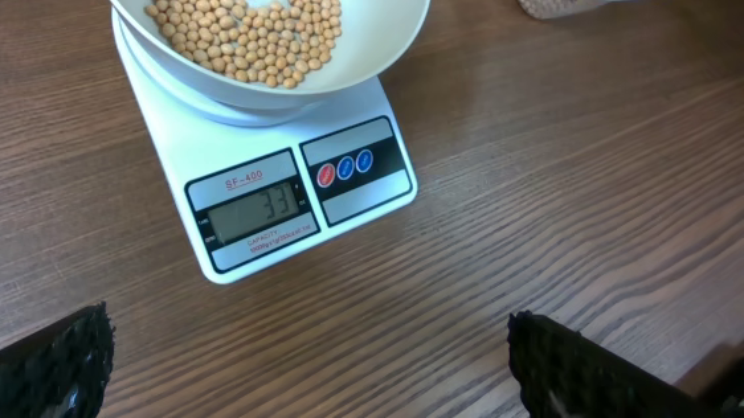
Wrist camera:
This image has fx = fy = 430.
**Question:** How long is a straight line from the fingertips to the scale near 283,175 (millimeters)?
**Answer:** 172 millimeters

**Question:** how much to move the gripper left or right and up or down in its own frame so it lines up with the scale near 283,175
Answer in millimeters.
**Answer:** 23 millimeters left; 40 millimeters down

